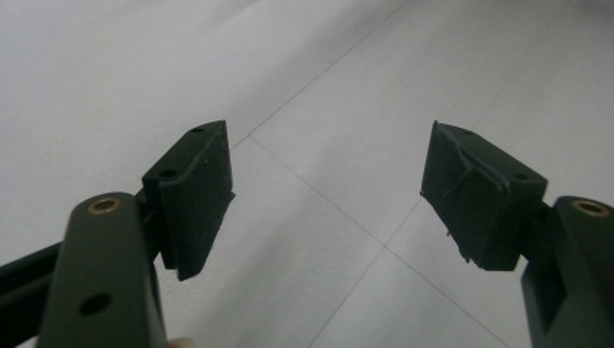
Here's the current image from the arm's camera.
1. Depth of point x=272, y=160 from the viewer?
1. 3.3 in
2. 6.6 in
2. 6.6 in
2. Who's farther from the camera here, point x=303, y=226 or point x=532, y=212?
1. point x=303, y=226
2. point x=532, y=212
1. point x=303, y=226
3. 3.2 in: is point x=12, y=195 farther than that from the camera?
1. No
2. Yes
2. Yes
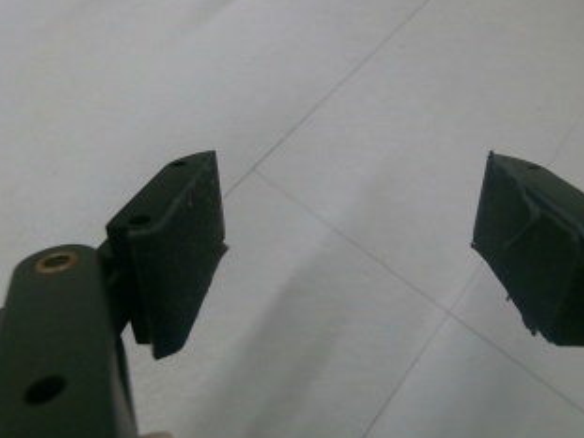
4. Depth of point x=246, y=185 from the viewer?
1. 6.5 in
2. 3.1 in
1. 6.5 in
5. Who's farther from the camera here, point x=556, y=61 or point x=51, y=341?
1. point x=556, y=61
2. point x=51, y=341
1. point x=556, y=61
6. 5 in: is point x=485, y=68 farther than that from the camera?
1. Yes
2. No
1. Yes
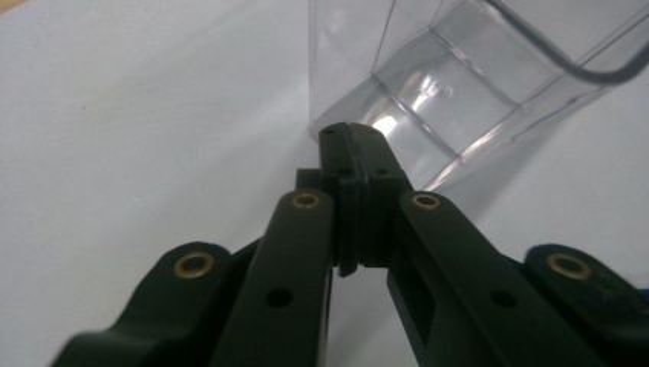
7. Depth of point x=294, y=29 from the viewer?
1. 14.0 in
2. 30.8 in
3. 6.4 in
3. 6.4 in
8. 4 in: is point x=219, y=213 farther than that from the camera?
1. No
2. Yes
2. Yes
